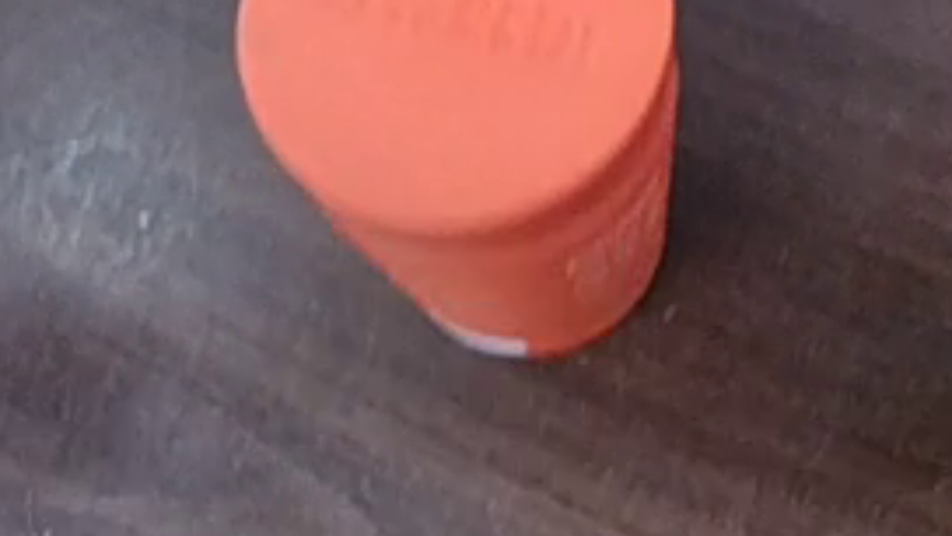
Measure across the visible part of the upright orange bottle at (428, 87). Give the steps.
Actual size ≈ 5.0 cm
Opposite edges: (243, 87), (677, 87)
Size in pixels = 677 − 243 = 434 px
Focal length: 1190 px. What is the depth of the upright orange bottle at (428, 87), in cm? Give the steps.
Depth = focal length × actual size / size in pixels = 1190 × 5.0 / 434 = 13.7 cm
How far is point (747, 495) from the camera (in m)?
0.221
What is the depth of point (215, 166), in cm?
24.8
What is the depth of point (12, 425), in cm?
23.8
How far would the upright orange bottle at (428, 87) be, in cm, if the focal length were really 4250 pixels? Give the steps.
Depth = focal length × actual size / size in pixels = 4250 × 5.0 / 434 = 49.0 cm
